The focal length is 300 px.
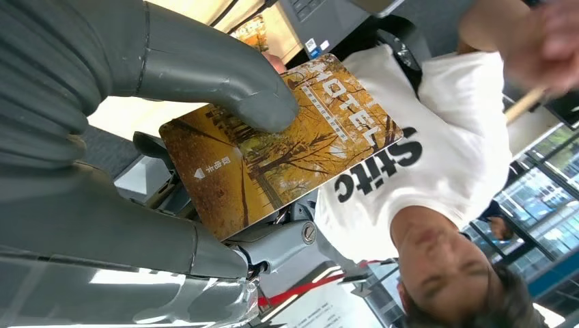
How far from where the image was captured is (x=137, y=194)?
193.2 centimetres

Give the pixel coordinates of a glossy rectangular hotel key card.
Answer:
(287,137)
